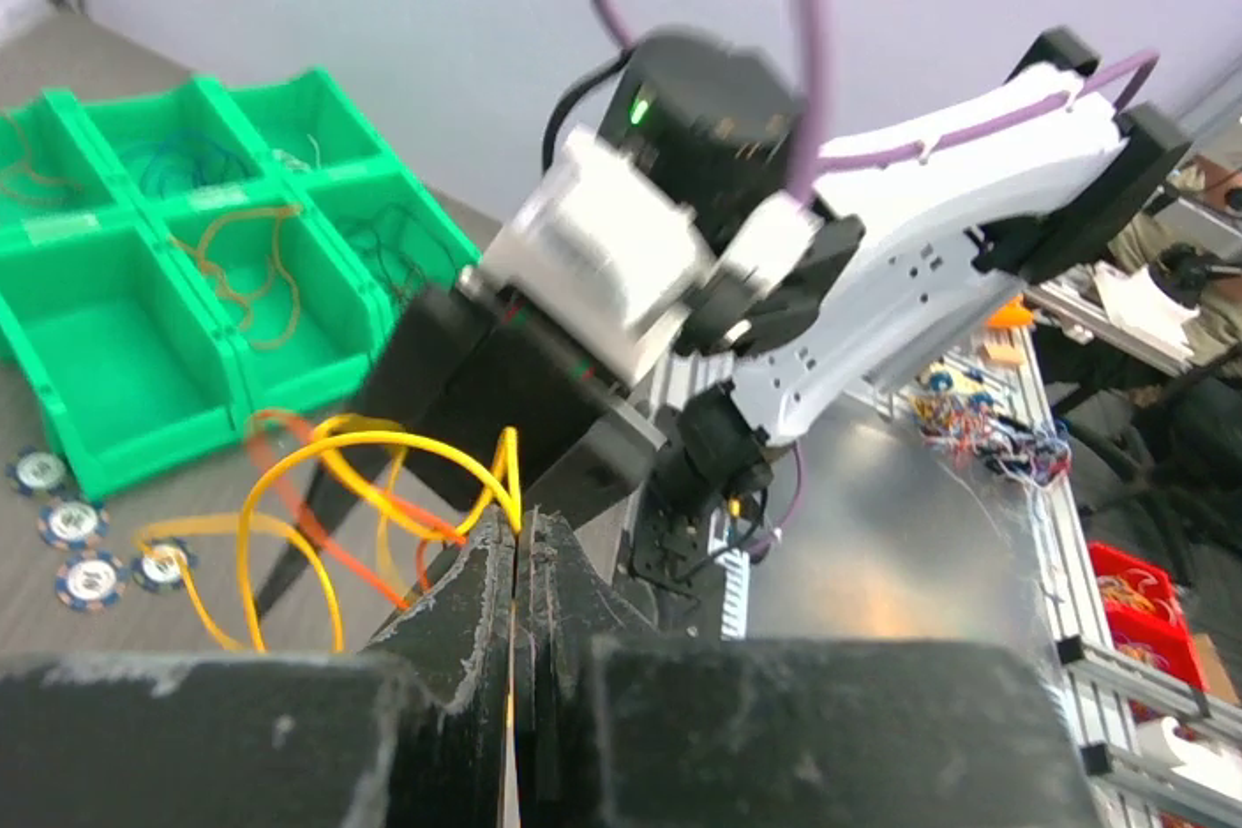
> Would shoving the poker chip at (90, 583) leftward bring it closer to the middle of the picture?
no
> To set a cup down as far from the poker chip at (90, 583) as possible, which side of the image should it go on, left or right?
right
